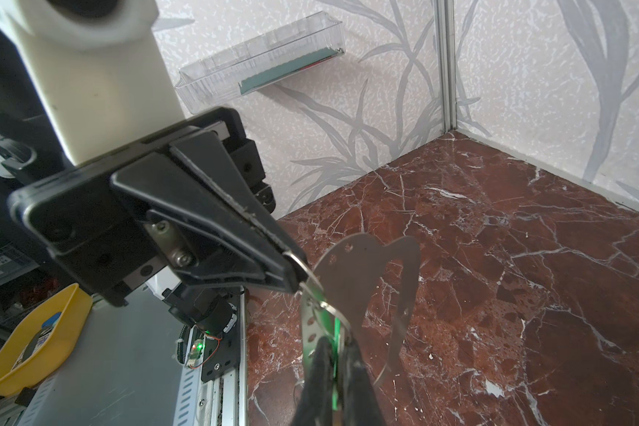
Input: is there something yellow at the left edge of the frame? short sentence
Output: Yes, there is a yellow container at the left edge.
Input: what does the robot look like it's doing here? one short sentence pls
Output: It seems to be handling a thin, shiny metallic item with its gripper above a marbled surface.
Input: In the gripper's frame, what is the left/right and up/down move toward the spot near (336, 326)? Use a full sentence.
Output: The lateral and vertical move bringing the gripper in line with the spot near (336, 326) is 0.002 meters to the right and 0.013 meters up.
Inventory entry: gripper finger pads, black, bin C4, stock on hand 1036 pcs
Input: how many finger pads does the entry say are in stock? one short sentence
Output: The entry lists 1036 pcs in stock.
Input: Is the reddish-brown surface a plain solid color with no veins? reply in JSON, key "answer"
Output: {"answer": "no"}
